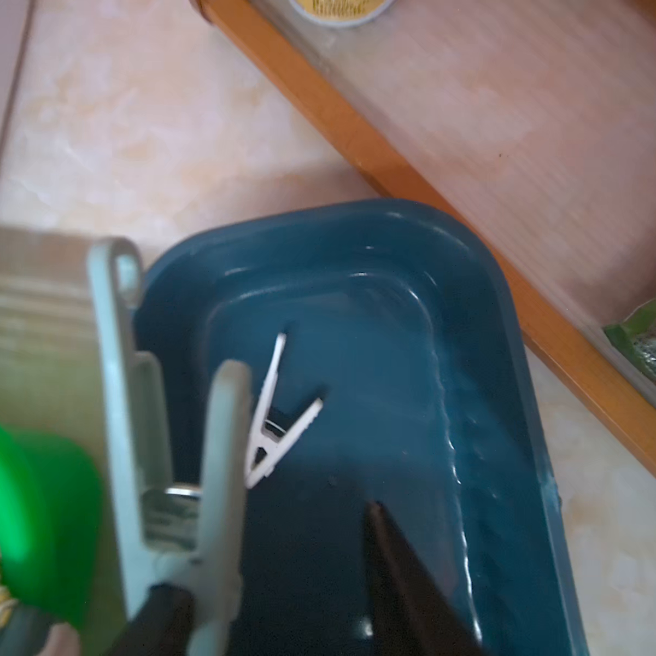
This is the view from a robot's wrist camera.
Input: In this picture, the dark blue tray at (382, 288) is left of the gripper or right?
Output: right
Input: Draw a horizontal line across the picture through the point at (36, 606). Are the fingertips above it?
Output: yes
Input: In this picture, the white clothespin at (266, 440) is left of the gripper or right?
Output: left
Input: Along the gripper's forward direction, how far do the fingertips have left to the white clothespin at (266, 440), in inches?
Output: 3.6 inches
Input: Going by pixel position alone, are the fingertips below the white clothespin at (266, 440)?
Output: yes
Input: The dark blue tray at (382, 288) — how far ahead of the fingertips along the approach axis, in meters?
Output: 0.137 meters
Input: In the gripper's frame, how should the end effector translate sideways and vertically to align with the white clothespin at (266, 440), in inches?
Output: left: 0.5 inches, down: 2.4 inches
